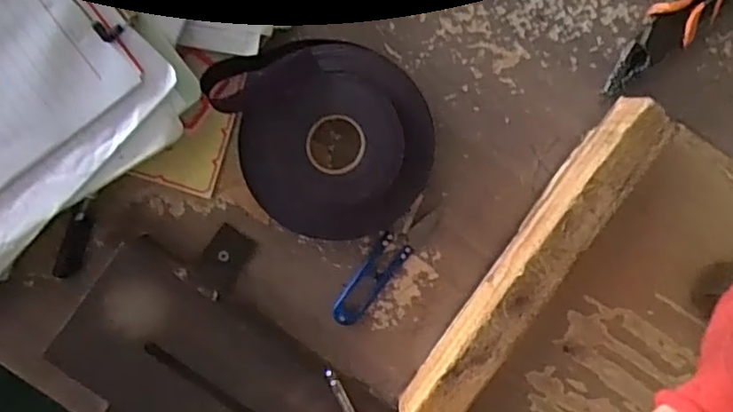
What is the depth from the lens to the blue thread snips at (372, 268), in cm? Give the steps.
Opposite edges: (423, 197), (333, 317)
Physical size across the line of sight ≈ 11.4 cm
Apparent size = √((423 - 333)² + (317 - 197)²) = 150 px
Focal length ≈ 650 px
Depth = focal length × physical size / apparent size = 650 × 11.4 / 150 = 49.4 cm
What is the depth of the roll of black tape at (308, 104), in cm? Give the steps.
Opposite edges: (210, 104), (428, 105)
Physical size across the line of sight ≈ 16.0 cm
Apparent size = √((428 - 210)² + (105 - 104)²) = 218 px
Depth = focal length × physical size / apparent size = 650 × 16.0 / 218 = 47.7 cm
